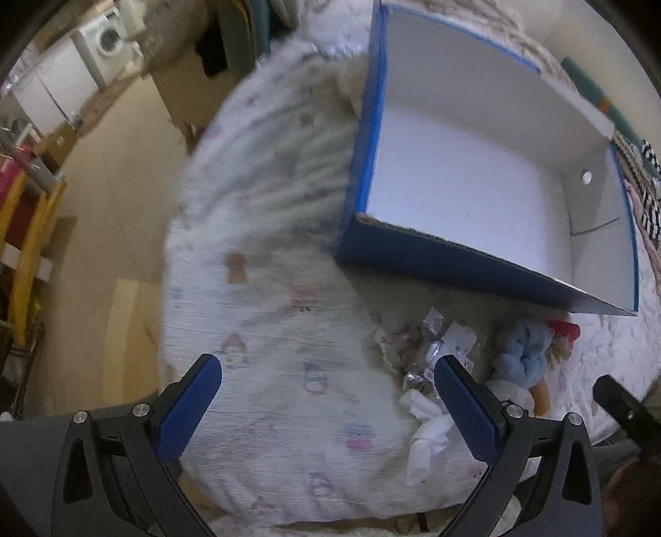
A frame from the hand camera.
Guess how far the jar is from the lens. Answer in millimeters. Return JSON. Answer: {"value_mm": null}
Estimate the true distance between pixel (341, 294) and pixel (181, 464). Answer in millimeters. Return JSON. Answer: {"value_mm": 223}
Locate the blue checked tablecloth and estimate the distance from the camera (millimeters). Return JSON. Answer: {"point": null, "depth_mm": null}
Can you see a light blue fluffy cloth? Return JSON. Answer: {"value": true}
